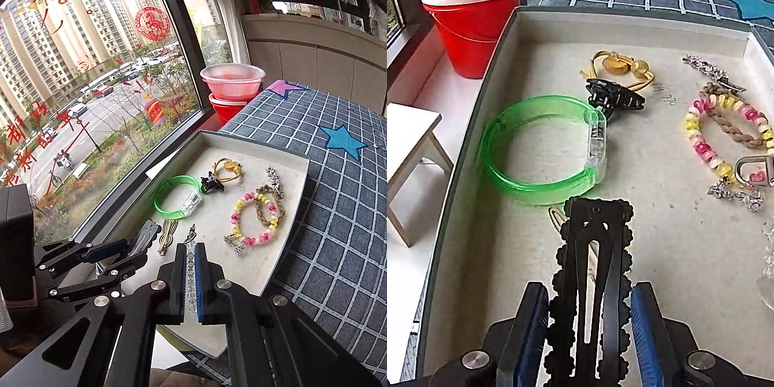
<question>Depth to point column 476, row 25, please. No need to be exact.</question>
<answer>approx. 95 centimeters</answer>
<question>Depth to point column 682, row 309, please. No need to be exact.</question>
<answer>approx. 16 centimeters</answer>
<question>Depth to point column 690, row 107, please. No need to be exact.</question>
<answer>approx. 24 centimeters</answer>
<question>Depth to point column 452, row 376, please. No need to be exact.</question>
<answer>approx. 7 centimeters</answer>
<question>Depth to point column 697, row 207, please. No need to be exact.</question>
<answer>approx. 19 centimeters</answer>
